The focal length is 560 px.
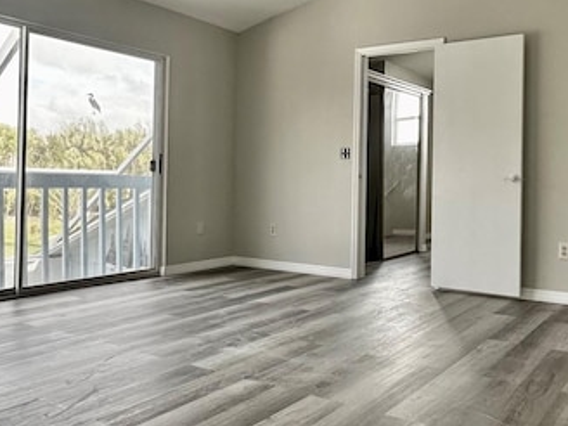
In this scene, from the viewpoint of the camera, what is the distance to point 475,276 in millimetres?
3981

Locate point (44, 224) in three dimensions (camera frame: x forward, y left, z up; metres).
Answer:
(4.44, 1.67, -0.06)

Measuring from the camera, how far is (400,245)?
6413 mm

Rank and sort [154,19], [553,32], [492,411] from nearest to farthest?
[492,411] < [553,32] < [154,19]

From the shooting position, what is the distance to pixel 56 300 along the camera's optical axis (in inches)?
164

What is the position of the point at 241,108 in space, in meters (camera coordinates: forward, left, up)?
(5.55, 0.38, 1.02)

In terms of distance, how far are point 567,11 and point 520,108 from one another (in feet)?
2.44

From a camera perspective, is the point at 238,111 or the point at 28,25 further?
the point at 238,111

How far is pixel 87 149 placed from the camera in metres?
4.67

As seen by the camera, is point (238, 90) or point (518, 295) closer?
point (518, 295)

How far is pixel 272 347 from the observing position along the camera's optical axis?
2914 millimetres

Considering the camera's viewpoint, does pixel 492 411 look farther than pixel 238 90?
No

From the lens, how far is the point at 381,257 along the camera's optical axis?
5.80 m

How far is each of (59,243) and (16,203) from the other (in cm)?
46

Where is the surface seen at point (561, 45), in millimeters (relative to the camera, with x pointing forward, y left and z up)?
(3569, -1913, 1156)

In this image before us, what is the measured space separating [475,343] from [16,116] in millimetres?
3360

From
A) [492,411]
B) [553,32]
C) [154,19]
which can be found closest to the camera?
[492,411]

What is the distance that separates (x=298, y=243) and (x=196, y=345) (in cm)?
227

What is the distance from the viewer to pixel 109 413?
2228 millimetres

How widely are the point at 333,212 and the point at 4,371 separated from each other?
9.15 feet

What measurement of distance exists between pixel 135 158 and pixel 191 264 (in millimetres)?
1047

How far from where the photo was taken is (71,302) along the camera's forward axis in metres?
4.10

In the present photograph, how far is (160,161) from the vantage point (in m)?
5.05
